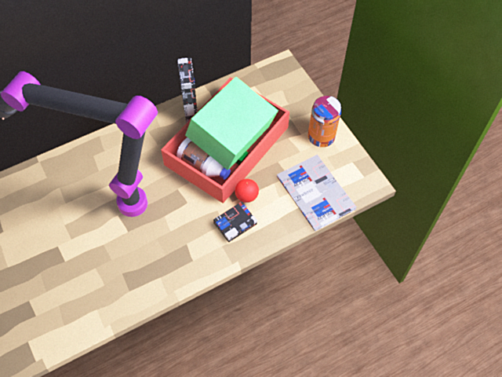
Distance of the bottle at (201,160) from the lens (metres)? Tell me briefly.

1.72 metres from the camera.

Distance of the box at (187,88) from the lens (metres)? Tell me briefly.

1.72 metres from the camera.

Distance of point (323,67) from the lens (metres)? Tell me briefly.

3.16 metres from the camera.

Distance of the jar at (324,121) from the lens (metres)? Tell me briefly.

1.72 metres from the camera.

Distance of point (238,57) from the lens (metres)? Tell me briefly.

2.33 metres from the camera.

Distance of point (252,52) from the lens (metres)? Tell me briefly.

3.21 metres from the camera.

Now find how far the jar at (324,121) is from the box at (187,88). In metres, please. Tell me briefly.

Around 0.36 metres.

